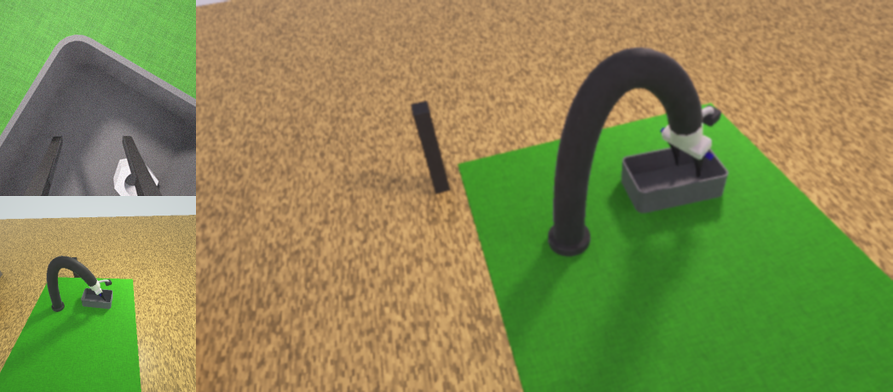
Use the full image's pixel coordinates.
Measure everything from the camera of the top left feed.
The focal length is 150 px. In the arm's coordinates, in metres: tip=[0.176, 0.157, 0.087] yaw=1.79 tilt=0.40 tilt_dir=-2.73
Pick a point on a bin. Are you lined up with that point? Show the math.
Bin: at (95, 131)
Spot straight below the gripper: (94, 132)
Error right in the picture ≈ 0.000 m
Error up in the picture ≈ 0.001 m
Picture right, in the arm's axes = (cos(yaw), sin(yaw)) = (cos(1.79), sin(1.79)) = (-0.217, 0.976)
Picture up, in the arm's axes = (-sin(yaw), cos(yaw)) = (-0.976, -0.217)
Move = error right × picture right + error up × picture up = 0.000 × (-0.217, 0.976) + 0.001 × (-0.976, -0.217) = (-0.001, 0.000) m
New position = tip + move = (0.176, 0.157) + (-0.001, 0.000) = (0.175, 0.157) m
Length of the move = √((-0.001)² + 0.000²) = 0.001 m
Lined up (within 0.02 m)? 0.001 < 0.02, so yes
